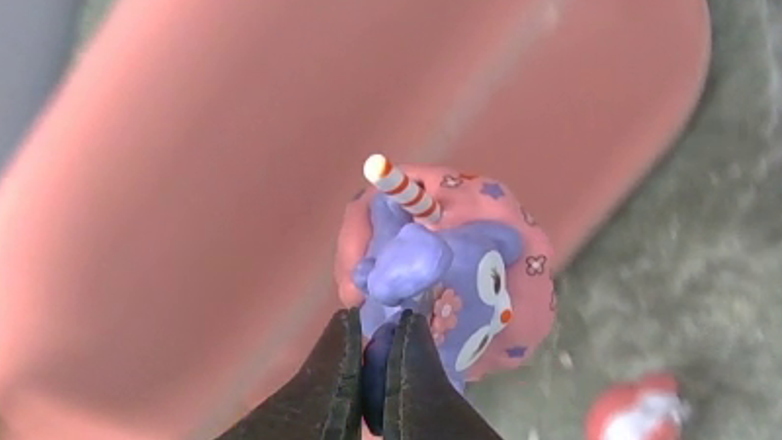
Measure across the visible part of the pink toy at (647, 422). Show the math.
Real size ≈ 4.1 cm
Endpoints: (587, 422), (683, 422)
Apparent size = 683 − 587 = 96 px
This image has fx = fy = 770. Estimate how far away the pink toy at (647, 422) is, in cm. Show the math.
Depth = focal length × real size ÷ apparent size = 770 × 4.1 ÷ 96 = 32.9 cm
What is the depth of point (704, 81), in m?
0.387
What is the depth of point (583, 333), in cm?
41.1
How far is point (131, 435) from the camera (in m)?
0.295
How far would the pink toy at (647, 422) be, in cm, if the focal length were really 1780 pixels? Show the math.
Depth = focal length × real size ÷ apparent size = 1780 × 4.1 ÷ 96 = 76.0 cm
